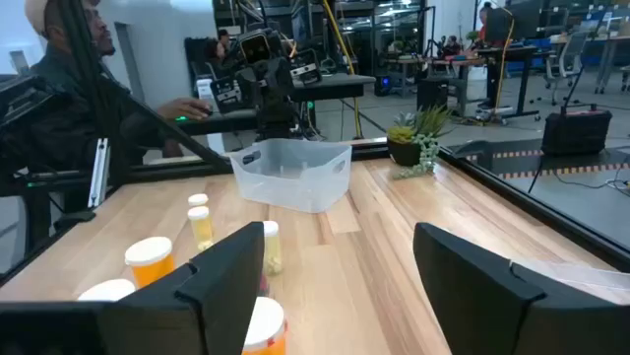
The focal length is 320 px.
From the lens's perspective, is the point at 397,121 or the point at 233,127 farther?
the point at 233,127

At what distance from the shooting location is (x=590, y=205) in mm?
2045

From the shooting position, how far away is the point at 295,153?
26.01 inches

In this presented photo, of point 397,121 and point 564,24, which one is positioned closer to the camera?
point 397,121

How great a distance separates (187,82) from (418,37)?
11.561 ft

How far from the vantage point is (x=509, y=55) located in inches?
139.61

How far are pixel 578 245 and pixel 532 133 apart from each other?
379.4 centimetres

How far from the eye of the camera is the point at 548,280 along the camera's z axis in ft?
0.22

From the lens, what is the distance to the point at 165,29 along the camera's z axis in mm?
4511

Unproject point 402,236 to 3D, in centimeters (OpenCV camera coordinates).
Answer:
(12.5, 7.8, 44.5)

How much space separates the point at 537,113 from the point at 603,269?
4535mm

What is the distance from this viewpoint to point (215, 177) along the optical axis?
72.1cm

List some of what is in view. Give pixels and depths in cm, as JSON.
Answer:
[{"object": "person", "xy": [59, 69], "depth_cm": 82.9}]

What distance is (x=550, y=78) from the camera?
4424 mm

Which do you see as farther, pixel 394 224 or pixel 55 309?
pixel 394 224

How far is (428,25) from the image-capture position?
15.348 ft

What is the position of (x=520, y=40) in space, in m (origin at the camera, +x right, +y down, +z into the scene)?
(2.327, -1.558, 3.539)

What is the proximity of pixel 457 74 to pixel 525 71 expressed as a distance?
951 millimetres
